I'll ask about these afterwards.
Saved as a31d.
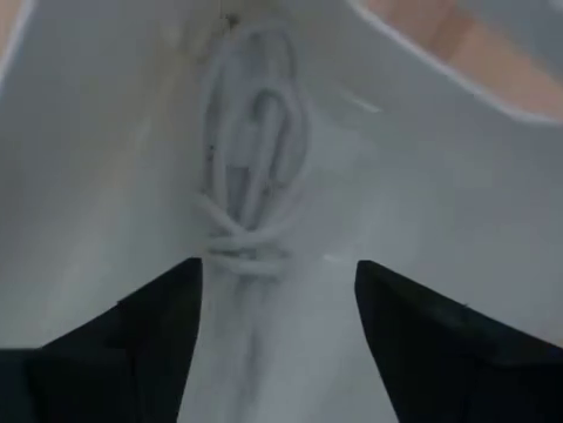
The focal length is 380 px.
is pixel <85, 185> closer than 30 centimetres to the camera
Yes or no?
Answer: yes
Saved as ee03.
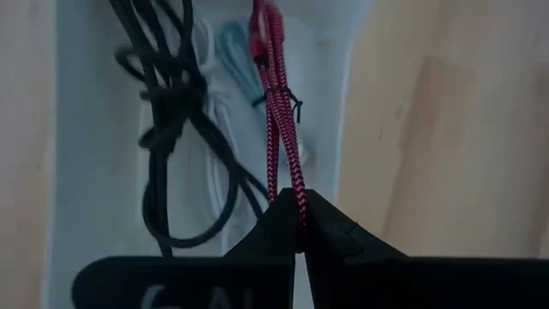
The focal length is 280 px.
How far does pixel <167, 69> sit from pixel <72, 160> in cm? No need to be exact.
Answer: 9
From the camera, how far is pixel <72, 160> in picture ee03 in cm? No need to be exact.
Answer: 19
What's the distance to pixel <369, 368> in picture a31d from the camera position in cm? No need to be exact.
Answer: 16
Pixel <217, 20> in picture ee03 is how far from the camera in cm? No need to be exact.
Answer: 18
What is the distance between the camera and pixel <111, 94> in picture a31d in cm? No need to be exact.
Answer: 12
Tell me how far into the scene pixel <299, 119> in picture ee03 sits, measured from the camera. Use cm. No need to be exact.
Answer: 20
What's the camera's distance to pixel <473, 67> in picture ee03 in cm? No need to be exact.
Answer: 22
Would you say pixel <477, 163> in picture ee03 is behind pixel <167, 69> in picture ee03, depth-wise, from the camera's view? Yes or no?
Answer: yes
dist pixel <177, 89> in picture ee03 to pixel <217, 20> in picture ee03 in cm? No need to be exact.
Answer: 6
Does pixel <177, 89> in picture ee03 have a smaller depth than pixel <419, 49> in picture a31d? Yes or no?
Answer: no
